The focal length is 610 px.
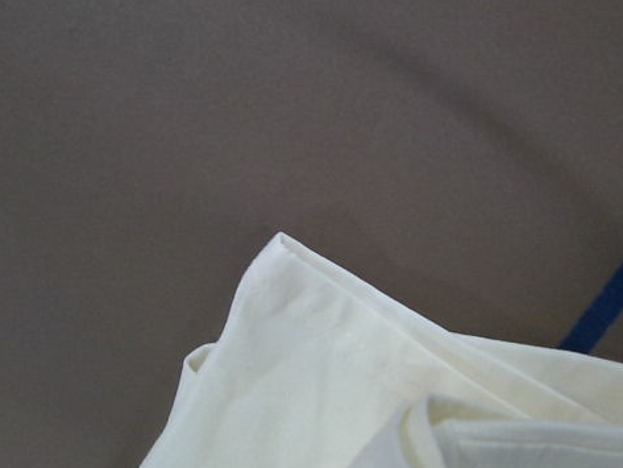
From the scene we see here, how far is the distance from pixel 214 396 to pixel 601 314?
0.448ft

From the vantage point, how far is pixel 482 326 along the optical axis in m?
0.21

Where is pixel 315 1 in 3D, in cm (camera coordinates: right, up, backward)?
(0.1, 7.5, -19.9)

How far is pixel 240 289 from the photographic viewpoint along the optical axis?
0.695 ft

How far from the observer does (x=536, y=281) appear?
0.688 feet

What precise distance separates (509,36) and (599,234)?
2.78 inches

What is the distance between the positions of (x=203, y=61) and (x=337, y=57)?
45mm

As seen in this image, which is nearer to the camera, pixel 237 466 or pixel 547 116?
pixel 547 116

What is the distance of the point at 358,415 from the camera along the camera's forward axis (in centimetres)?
21.1

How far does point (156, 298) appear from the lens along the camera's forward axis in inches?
8.65

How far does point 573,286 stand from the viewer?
8.23 inches

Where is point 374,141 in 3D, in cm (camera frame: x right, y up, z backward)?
(2.1, 3.1, -20.5)

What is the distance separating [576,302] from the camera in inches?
8.27

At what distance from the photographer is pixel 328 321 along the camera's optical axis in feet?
0.69

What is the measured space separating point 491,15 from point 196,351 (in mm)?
151

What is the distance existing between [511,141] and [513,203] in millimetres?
20

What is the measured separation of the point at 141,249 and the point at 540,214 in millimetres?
138

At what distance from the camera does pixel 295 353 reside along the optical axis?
212 mm

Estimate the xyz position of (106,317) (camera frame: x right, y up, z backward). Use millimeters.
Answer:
(-77, -31, -222)
